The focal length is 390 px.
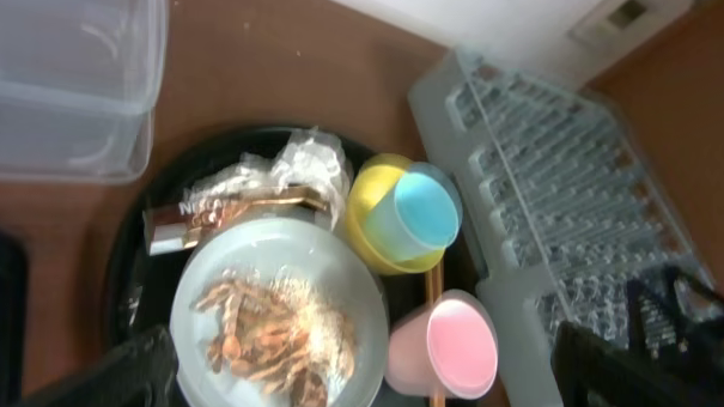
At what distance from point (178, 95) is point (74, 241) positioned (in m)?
0.174

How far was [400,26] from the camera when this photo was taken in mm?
706

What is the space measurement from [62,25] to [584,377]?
45.1 centimetres

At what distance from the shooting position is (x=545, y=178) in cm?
65.6

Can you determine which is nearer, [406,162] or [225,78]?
[225,78]

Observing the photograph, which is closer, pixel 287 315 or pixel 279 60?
pixel 287 315

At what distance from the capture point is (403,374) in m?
0.335

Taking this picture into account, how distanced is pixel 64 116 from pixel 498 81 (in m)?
0.574

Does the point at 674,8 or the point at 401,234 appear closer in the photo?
the point at 401,234

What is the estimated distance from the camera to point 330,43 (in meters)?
0.568

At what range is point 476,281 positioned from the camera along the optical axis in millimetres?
480

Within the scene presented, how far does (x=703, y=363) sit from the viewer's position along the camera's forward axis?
29.6cm

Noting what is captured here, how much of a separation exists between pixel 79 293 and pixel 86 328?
0.98 inches

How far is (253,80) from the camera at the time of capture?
45.1 centimetres

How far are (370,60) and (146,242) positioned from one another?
0.439m

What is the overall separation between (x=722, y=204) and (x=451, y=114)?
0.632m

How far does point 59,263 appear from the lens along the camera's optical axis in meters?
0.270

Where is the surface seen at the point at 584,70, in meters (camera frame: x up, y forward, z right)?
(0.341, 0.979, 0.568)

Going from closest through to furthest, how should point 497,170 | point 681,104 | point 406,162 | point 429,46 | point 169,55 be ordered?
1. point 169,55
2. point 497,170
3. point 406,162
4. point 429,46
5. point 681,104

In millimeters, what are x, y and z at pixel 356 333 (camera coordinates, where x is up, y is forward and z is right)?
(-122, 364, -6)

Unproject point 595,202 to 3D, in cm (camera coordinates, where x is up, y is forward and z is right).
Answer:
(0.1, 69.9, 42.6)

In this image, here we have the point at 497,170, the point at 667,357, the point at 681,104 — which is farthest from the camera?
the point at 681,104

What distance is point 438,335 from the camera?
12.51 inches
